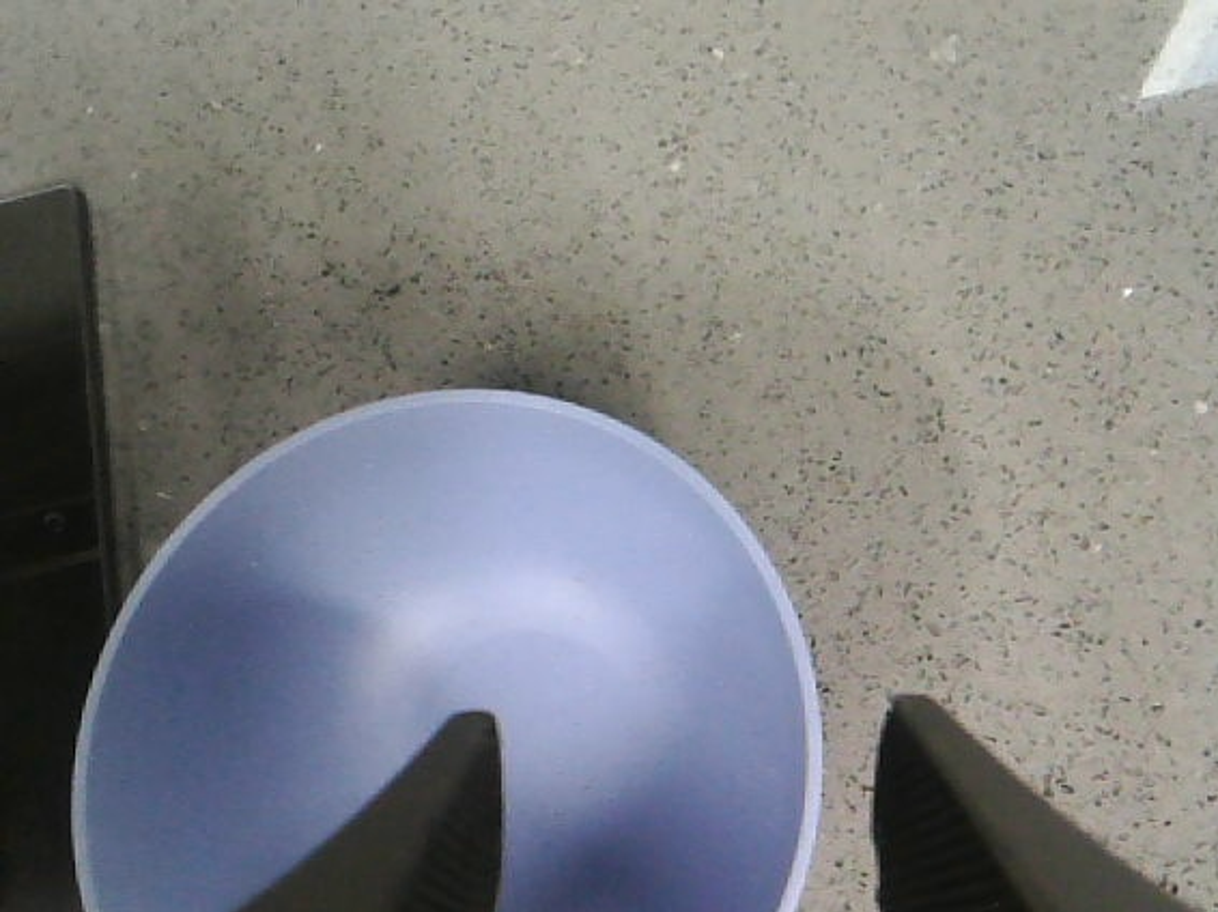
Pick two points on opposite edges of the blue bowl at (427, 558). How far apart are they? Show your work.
Physical size ~ 14.9 cm
Opposite edges: (101, 658), (819, 756)
Size in the image = sqrt((819 - 101)**2 + (756 - 658)**2) = 725 px
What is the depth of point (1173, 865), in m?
0.260
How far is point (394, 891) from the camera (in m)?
0.079
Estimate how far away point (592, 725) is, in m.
0.274
